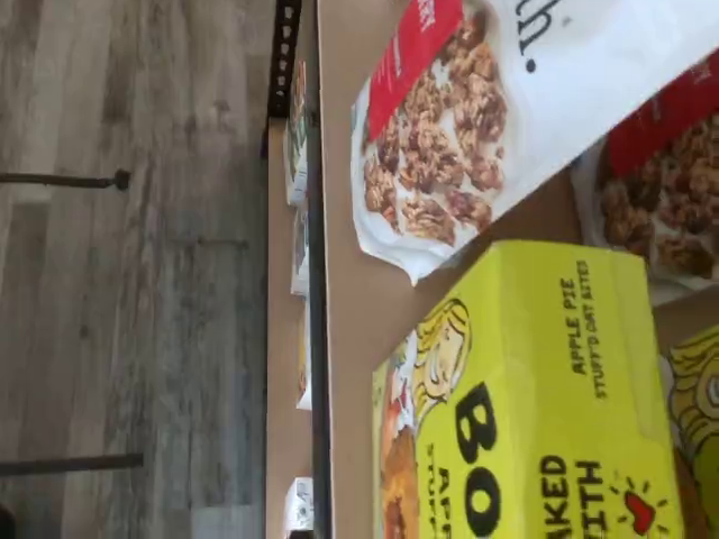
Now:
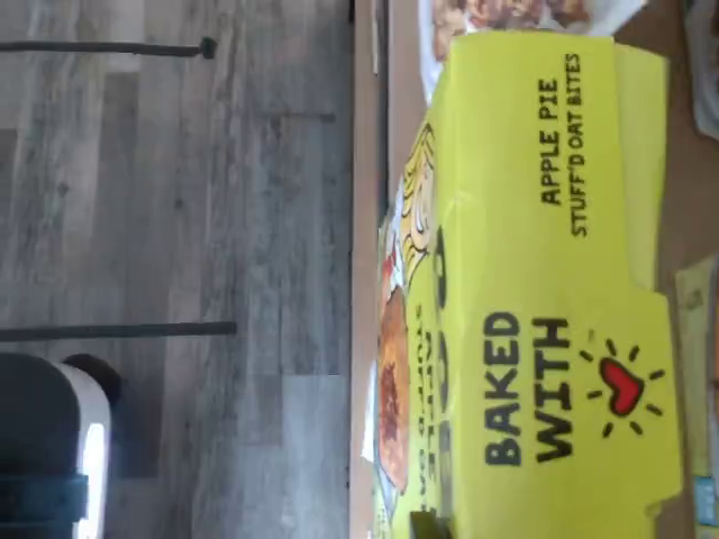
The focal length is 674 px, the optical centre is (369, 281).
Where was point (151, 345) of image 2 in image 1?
[49, 482]
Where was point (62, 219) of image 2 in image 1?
out of view
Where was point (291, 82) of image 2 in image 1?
[205, 212]
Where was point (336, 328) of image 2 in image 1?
[249, 455]
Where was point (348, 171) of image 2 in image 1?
[261, 296]
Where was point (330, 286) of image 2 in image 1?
[243, 412]
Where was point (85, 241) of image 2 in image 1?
out of view
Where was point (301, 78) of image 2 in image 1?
[215, 208]
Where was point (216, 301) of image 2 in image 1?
[121, 432]
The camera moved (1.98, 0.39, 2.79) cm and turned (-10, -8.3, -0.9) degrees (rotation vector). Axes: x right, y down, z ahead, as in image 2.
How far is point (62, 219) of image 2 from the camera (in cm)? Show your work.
In image 1: out of view, so can't triangulate
Depth by eye ~ 104.7 cm
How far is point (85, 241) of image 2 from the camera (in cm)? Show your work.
In image 1: out of view, so can't triangulate
Depth by eye ~ 104.0 cm
